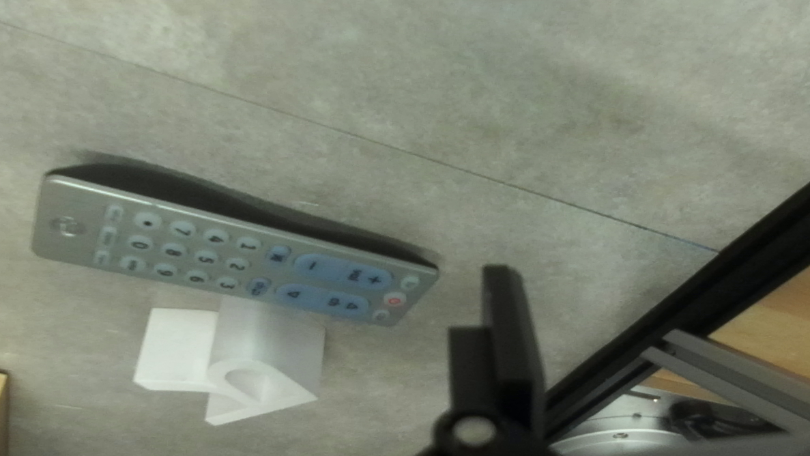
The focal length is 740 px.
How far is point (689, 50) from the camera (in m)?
0.241
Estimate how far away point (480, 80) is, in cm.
25.0
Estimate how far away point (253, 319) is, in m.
0.334
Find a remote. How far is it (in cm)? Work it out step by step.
Pixel: (136, 221)
Endpoints: (38, 200), (432, 284)
Size in the image = sqrt((432 - 38)^2 + (284 - 200)^2) = 403 px
Real size ≈ 14.9 cm
Distance from the camera = focal length * real size / size in the image = 740 * 14.9 / 403 = 27.4 cm
